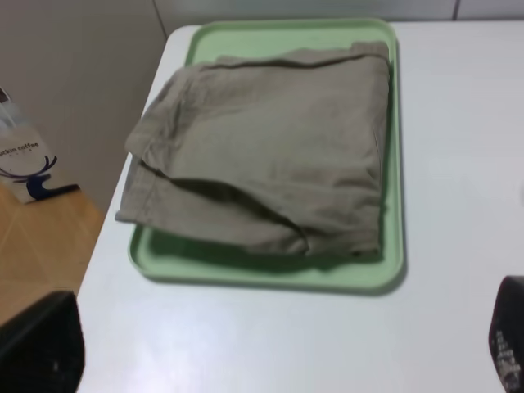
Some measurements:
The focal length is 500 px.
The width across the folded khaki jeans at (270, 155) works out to 260 millimeters.
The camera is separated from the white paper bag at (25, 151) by 1323 millimeters.
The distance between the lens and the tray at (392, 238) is 465 millimeters.
